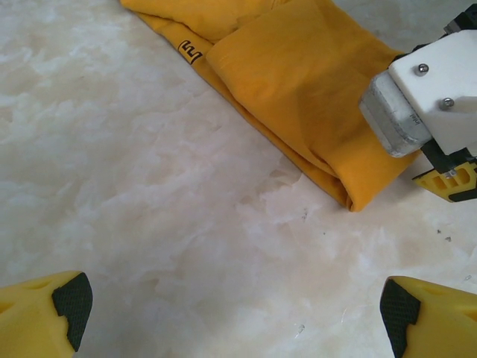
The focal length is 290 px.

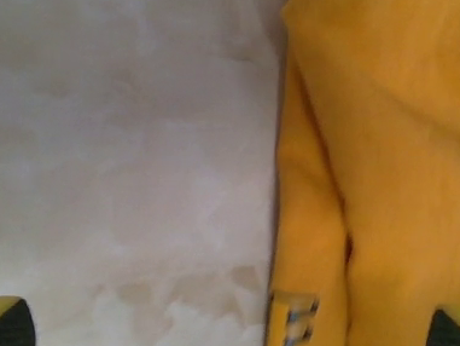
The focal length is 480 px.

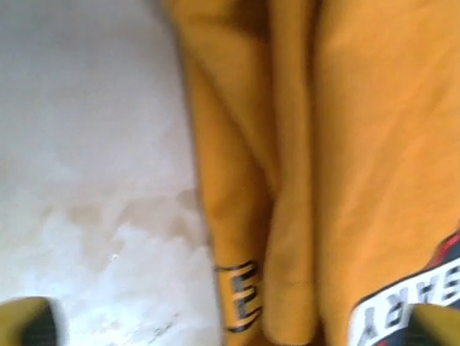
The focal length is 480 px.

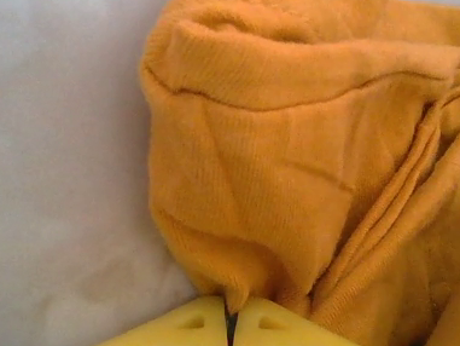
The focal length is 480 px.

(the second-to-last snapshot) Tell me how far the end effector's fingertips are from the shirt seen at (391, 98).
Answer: It's 81 millimeters.
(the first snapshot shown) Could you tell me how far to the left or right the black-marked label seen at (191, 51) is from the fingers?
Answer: 47 millimeters to the left to line up with the black-marked label seen at (191, 51).
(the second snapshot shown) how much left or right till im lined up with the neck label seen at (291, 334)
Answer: My estimate is 19 millimeters to the right.
